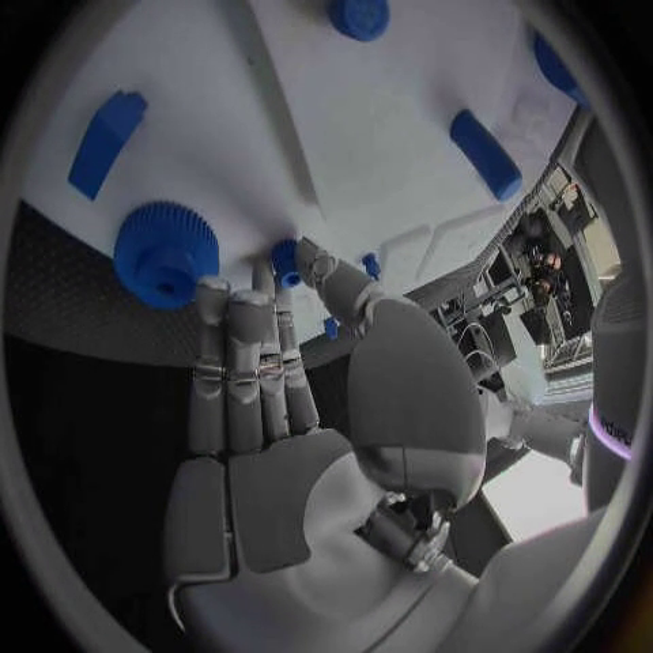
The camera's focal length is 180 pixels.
i need the depth for the surface at (395, 263)
=> 17.9 cm
Distance between the surface at (327, 153) and the surface at (215, 155) please
=> 4.7 cm
Where along the depth axis is the surface at (215, 155), counting from the camera?
=> 5.6 cm
Tell me how far into the scene the surface at (434, 207) sits, measured from the camera.
=> 12.7 cm
Between the surface at (192, 204) and the surface at (434, 207), what's the distance?
=> 17.3 cm
What is the depth value of the surface at (192, 204)?
=> 6.8 cm
quick check: the surface at (327, 153) or the surface at (434, 185) closer to cam?
=> The surface at (327, 153)
How far is the surface at (293, 221) from me, looking through this camera?
=> 10.4 cm
